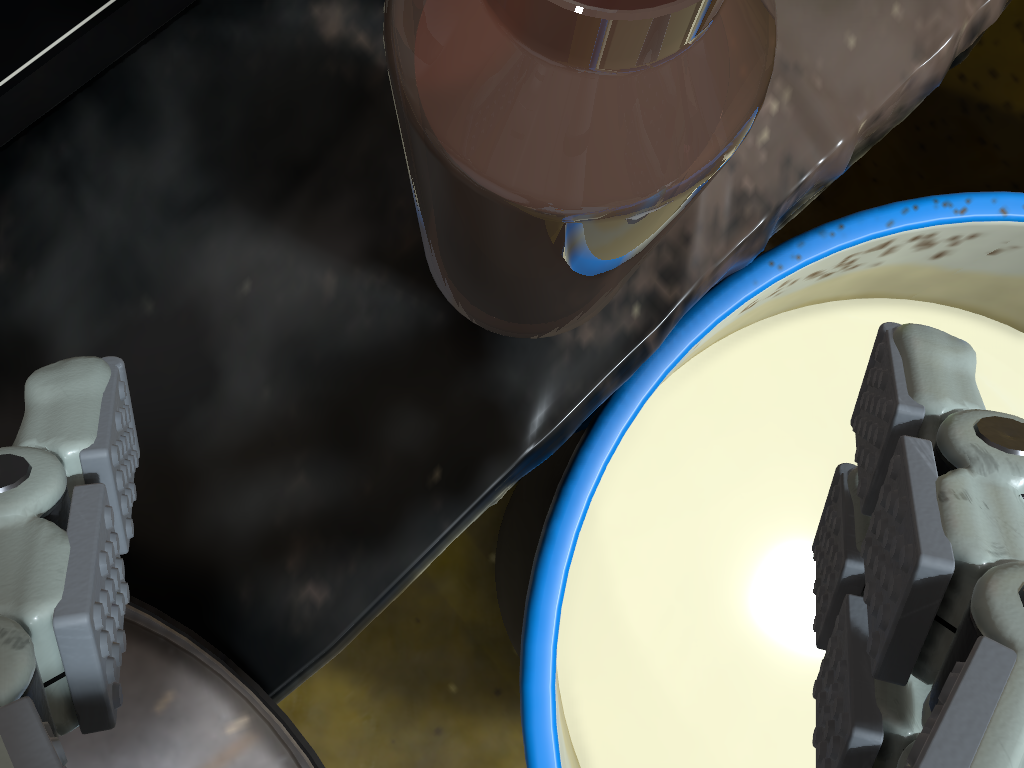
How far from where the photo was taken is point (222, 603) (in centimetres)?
26.3

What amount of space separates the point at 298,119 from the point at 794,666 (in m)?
0.29

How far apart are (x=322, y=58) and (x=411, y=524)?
0.468 ft

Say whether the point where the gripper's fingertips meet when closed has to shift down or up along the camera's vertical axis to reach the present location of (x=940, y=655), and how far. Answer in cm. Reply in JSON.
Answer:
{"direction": "down", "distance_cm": 2.2}

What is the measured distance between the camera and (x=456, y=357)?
0.27 m

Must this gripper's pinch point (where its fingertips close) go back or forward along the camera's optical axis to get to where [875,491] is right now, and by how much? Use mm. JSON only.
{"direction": "back", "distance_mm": 22}

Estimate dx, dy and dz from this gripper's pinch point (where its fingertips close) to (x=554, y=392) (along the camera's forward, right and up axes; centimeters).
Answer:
(12.8, 1.6, 0.5)

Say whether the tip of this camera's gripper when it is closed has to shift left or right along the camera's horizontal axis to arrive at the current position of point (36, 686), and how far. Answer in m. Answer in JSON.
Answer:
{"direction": "left", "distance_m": 0.044}

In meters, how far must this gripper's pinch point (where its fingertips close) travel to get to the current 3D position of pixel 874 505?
0.06

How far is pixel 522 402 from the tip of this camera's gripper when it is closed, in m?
0.13

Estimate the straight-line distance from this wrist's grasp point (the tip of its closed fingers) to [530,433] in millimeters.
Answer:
126

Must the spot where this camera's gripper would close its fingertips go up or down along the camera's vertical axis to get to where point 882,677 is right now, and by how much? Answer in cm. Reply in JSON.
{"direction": "down", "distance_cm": 2.5}

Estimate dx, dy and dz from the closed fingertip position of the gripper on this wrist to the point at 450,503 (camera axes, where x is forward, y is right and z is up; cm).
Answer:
(12.3, -1.5, -2.8)

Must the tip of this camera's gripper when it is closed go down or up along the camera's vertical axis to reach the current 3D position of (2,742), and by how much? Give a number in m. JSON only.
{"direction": "down", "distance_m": 0.025}

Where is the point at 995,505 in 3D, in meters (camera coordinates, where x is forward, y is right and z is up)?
(0.101, 0.053, -0.013)

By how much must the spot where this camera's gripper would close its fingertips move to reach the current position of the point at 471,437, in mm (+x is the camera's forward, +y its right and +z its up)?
(125, -9, -9)

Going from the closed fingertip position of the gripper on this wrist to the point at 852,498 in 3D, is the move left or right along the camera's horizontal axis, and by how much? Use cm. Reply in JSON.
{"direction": "right", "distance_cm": 5.6}

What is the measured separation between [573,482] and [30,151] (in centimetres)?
19.1

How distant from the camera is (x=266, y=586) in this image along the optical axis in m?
0.26

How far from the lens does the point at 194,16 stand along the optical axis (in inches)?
10.95
